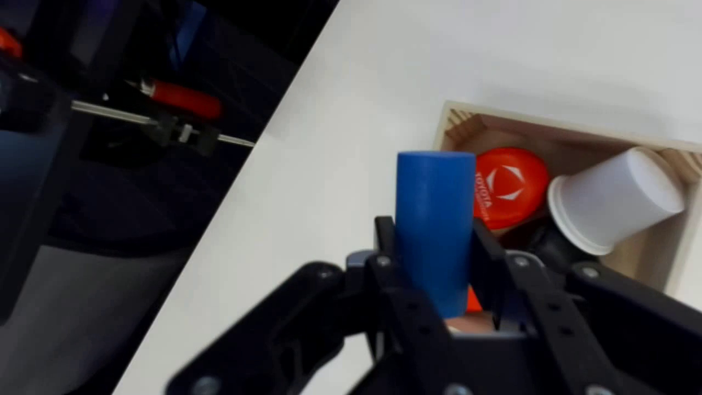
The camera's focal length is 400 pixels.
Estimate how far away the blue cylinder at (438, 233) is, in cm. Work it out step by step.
Physical size ≈ 2.8 cm
Opposite edges: (396, 232), (470, 235)
Apparent size = √((470 − 396)² + (235 − 232)²) = 74 px
Depth = focal length × physical size / apparent size = 400 × 2.8 / 74 = 15.1 cm
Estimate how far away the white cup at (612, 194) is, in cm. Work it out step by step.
Physical size ≈ 3.9 cm
Opposite edges: (596, 165), (634, 232)
Apparent size = √((634 − 596)² + (232 − 165)²) = 77 px
Depth = focal length × physical size / apparent size = 400 × 3.9 / 77 = 20.3 cm
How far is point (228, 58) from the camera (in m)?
1.355
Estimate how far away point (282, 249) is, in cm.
35.7
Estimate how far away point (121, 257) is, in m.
0.531
